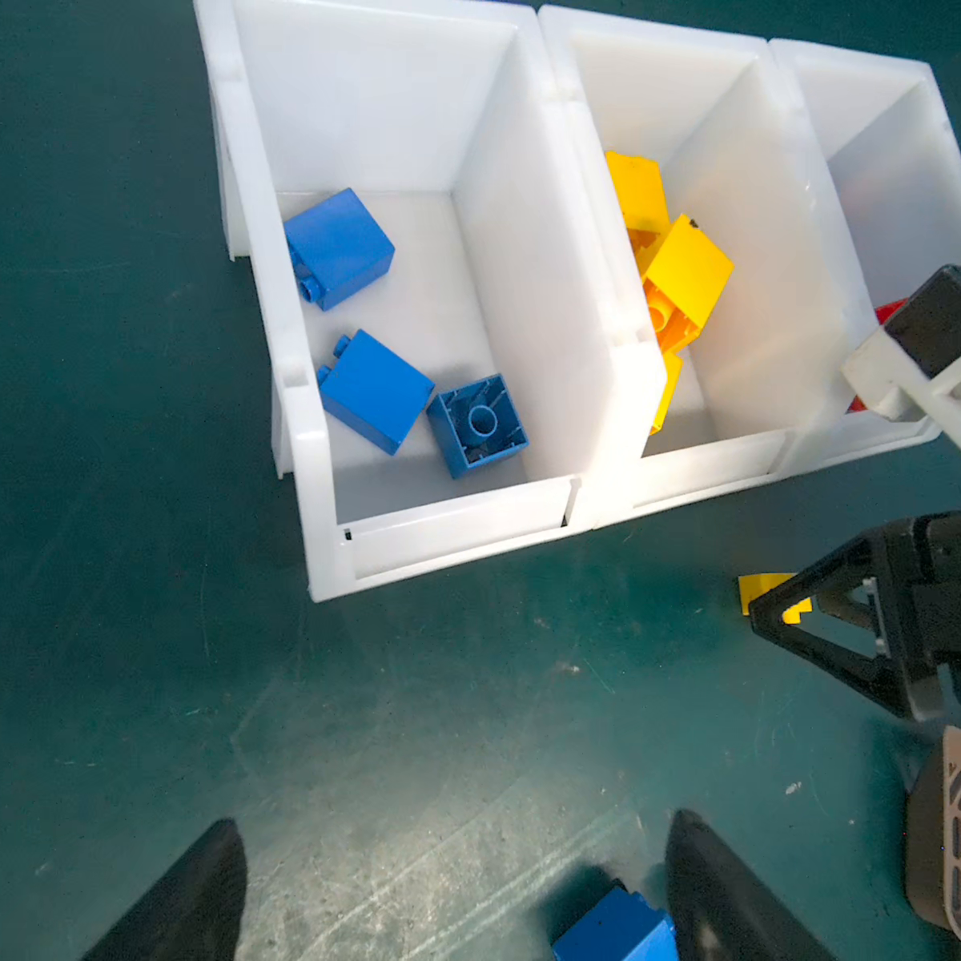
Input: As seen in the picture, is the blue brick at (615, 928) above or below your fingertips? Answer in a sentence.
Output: The blue brick at (615, 928) appears below the fingertips in the picture.
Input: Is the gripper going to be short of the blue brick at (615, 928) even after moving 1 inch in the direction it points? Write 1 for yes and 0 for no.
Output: 1
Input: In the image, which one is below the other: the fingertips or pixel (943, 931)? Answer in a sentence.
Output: Pixel (943, 931) appears below the fingertips in the image.
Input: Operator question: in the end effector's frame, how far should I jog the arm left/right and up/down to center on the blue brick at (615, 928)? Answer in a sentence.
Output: The alignment correction needed for the blue brick at (615, 928) in the gripper's frame is 0.066 meters right and 0.146 meters down.
